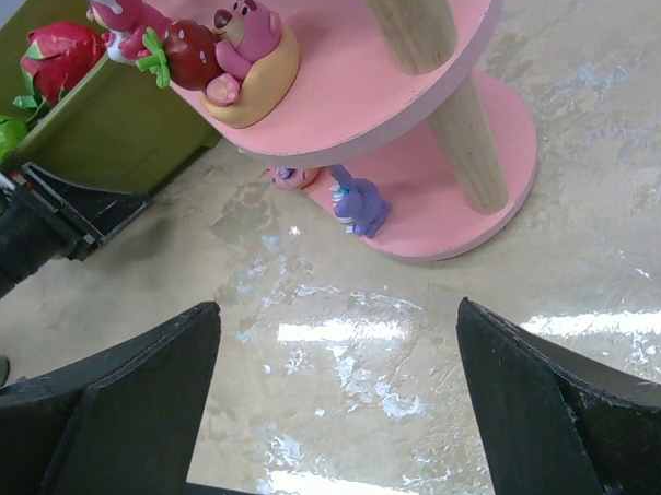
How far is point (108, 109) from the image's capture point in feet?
1.422

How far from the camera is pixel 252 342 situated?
42.5cm

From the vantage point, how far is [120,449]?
0.083 meters

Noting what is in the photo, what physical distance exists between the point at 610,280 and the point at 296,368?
0.864ft

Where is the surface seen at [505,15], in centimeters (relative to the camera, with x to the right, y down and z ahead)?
(16.7, -22.2, 41.0)

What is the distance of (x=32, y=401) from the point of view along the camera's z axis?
64 mm

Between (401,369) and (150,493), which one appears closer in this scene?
(150,493)

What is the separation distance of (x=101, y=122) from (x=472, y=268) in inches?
15.22

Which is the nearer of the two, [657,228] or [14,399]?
[14,399]

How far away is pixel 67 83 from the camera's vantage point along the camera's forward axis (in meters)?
0.552

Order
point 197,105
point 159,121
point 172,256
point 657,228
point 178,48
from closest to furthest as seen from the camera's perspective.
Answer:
point 178,48, point 197,105, point 657,228, point 159,121, point 172,256

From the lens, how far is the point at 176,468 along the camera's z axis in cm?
11.0

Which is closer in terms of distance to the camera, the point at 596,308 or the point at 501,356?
the point at 501,356

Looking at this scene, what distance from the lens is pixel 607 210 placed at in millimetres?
311

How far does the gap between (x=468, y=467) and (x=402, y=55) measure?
10.82 inches

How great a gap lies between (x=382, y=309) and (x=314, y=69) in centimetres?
21.4

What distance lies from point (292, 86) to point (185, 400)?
0.548ft

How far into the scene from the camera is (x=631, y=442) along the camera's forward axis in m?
0.058

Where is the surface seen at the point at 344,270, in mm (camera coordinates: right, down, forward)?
(13, 22, 402)

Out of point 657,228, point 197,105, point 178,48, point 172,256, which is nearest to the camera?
point 178,48

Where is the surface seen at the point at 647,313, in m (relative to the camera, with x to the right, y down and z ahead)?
(0.212, 0.044, 0.279)

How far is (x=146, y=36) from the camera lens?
19.4 centimetres

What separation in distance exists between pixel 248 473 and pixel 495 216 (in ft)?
1.004
